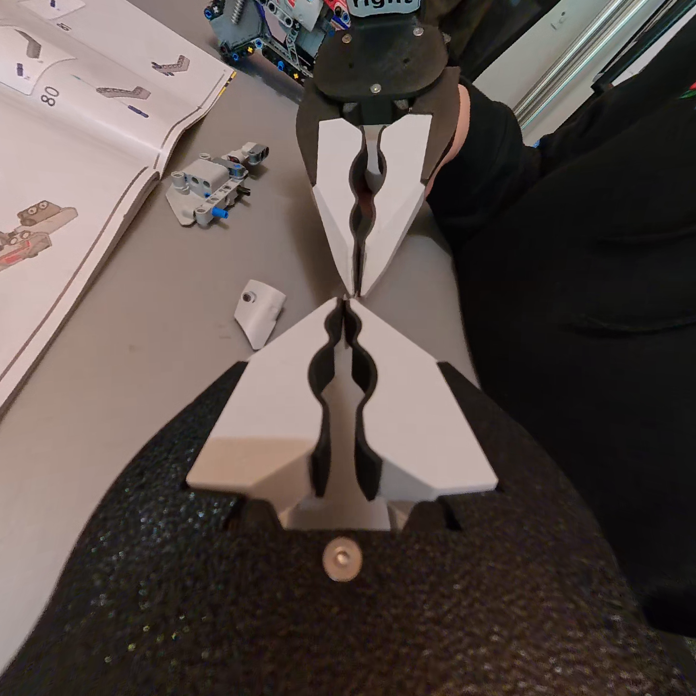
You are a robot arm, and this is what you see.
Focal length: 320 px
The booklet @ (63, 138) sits 16.6 centimeters from the camera.
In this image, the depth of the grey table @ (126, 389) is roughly 14.5 centimeters.
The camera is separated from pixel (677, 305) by 18.4 centimeters.
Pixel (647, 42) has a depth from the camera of 55.8 centimeters.
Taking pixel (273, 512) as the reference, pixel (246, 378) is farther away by 3.1 centimeters.
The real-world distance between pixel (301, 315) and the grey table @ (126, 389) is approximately 10.6 centimeters.
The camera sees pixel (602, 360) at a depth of 20.8 centimeters.
